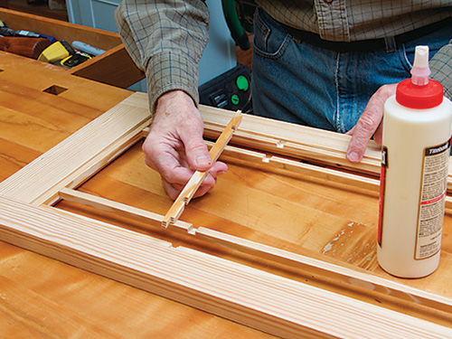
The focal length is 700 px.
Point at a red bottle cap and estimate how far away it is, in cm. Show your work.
Pixel: (419, 94)
Edges: (396, 94), (443, 95)
Span in pixels = sqrt((443 - 396)**2 + (95 - 94)**2) = 47 px
Physical span ~ 4.4 cm
Depth = focal length * physical span / span in pixels = 700 * 4.4 / 47 = 65.5 cm
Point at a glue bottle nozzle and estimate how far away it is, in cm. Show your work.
Pixel: (420, 66)
Edges: (419, 85), (422, 46)
Span in pixels = sqrt((422 - 419)**2 + (85 - 46)**2) = 39 px
Physical span ~ 3.7 cm
Depth = focal length * physical span / span in pixels = 700 * 3.7 / 39 = 66.4 cm
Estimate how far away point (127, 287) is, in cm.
77.4
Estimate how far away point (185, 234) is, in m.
0.822
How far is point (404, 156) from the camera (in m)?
0.675
